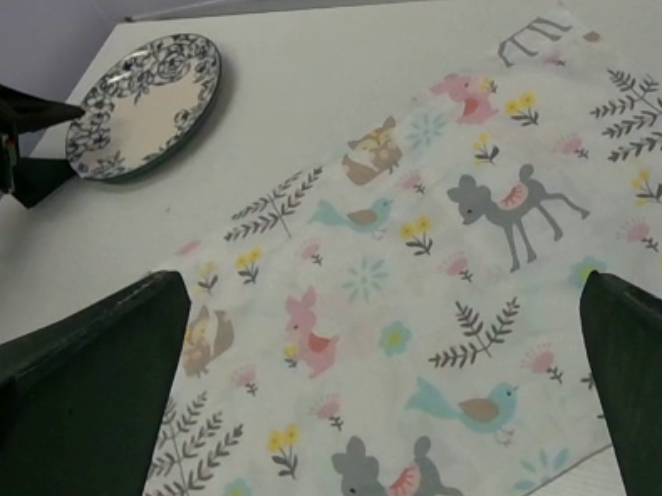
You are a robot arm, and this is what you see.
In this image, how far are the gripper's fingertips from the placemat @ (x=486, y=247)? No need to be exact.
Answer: 36 cm away.
